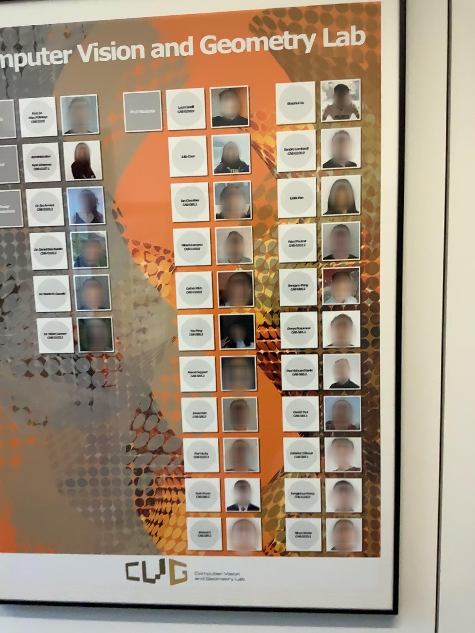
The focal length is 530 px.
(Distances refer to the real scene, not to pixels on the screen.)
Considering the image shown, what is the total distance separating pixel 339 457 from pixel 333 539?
182 mm

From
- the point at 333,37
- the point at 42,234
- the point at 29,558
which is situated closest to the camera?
the point at 333,37

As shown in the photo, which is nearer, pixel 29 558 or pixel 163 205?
pixel 163 205

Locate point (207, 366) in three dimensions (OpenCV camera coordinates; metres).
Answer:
(-0.06, 0.12, 1.10)

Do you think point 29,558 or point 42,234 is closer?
point 42,234

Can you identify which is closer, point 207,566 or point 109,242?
point 109,242

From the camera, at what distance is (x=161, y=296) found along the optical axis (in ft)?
3.55

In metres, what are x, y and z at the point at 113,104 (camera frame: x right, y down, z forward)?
(-0.24, -0.41, 1.04)

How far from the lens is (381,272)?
1044 mm

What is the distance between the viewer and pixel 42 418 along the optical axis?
1.14 m

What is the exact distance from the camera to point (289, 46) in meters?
1.00

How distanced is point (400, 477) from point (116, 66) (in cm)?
102

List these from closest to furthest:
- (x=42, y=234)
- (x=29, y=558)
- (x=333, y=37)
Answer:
(x=333, y=37), (x=42, y=234), (x=29, y=558)

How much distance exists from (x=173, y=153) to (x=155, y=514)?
76 cm

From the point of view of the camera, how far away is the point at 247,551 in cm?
114

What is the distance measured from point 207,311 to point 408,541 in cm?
65

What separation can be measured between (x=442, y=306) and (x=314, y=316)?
26 cm

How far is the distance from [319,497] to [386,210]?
607mm

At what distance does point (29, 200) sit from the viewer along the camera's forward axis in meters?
1.08

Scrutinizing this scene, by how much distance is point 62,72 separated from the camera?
1.04m

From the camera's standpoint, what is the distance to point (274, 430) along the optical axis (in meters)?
1.10

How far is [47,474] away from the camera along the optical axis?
1.16 metres

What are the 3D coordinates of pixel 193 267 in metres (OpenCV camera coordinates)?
(-0.09, -0.09, 1.07)
